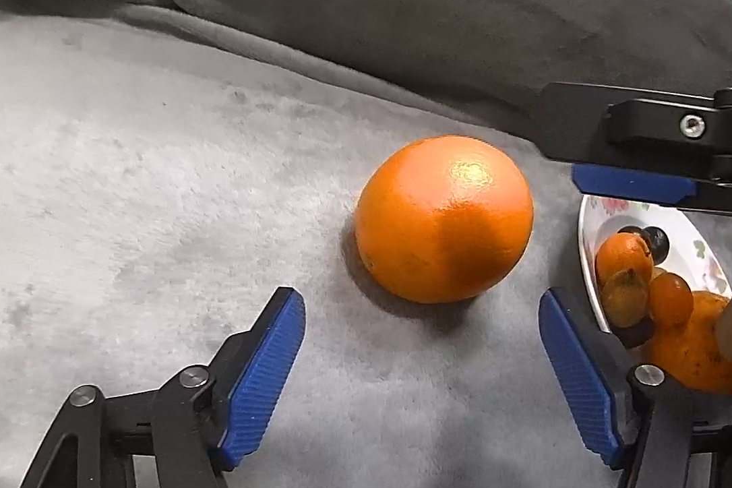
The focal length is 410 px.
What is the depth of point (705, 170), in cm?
7.4
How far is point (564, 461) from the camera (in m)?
0.146
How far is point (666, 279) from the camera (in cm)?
18.2
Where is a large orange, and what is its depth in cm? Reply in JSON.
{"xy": [445, 215], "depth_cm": 13.7}
